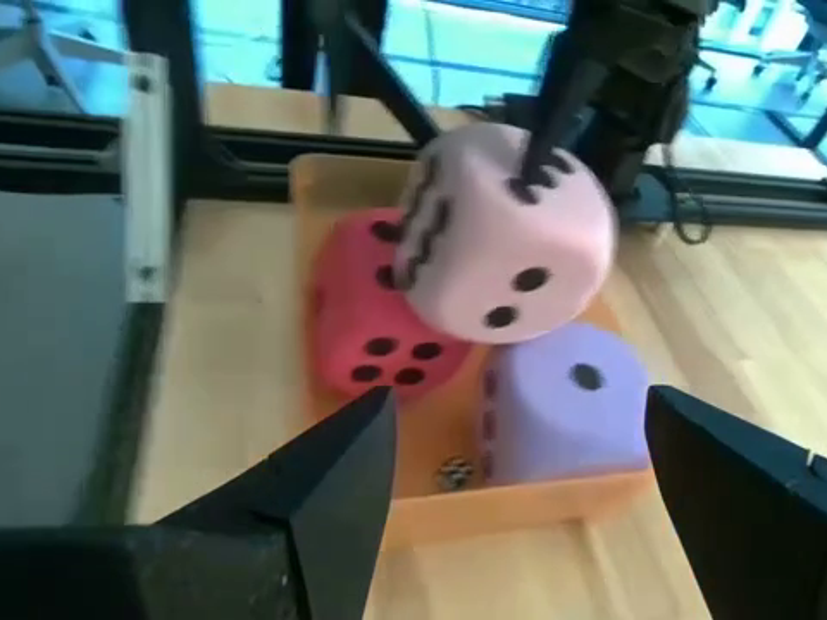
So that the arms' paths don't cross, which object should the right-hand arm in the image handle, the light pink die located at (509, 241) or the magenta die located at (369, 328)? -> The light pink die
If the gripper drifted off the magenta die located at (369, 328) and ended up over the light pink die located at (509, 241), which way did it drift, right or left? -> Right
